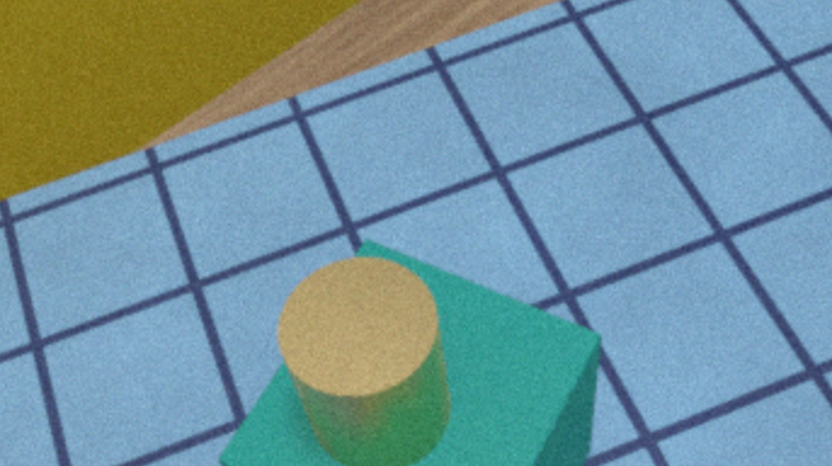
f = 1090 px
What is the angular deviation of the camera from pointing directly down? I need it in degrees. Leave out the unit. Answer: 36
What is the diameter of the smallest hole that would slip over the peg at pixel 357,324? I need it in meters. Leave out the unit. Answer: 0.035
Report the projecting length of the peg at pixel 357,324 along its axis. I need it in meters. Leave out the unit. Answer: 0.042
